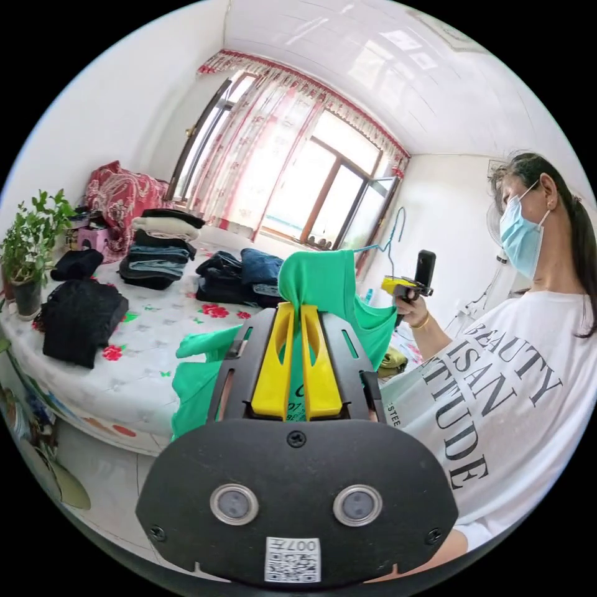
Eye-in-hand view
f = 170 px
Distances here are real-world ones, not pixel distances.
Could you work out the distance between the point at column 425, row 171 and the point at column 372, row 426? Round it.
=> 387cm
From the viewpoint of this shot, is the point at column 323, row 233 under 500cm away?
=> Yes
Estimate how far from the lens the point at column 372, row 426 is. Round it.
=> 5cm
